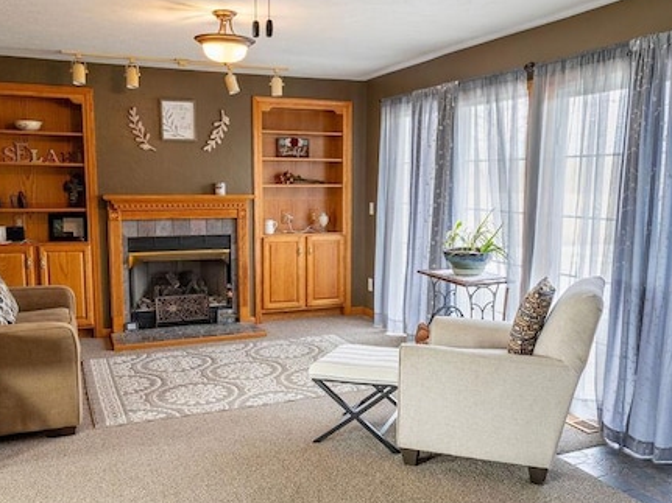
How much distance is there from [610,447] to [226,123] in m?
4.54

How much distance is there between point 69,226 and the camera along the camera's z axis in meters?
6.09

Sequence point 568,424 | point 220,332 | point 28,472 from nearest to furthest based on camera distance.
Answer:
point 28,472 → point 568,424 → point 220,332

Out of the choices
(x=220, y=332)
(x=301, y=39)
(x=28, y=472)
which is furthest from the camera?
(x=220, y=332)

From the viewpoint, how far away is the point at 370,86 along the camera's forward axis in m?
6.79

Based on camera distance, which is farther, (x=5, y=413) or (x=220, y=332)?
(x=220, y=332)

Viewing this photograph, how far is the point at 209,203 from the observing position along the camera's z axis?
20.5 feet

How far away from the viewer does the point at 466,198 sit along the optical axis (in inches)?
200

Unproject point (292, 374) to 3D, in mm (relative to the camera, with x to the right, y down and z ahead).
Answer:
(-325, 922, 4808)

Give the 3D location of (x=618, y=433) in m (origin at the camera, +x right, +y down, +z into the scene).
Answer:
(1.54, 1.00, 3.47)

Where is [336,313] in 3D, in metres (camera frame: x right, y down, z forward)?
(0.00, 0.68, 7.03)

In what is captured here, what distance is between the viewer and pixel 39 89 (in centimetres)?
574

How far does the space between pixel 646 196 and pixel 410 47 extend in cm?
249

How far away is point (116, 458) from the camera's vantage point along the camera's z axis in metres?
3.36

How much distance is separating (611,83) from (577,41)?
466 millimetres

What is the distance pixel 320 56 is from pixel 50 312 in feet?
9.86

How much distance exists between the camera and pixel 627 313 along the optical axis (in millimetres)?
3443

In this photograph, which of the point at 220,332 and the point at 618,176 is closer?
the point at 618,176

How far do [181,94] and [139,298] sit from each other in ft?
6.56

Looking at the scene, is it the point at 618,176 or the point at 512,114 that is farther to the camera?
the point at 512,114

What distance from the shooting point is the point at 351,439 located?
3568mm

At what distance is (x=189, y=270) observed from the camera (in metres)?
6.52

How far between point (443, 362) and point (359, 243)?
13.2 feet
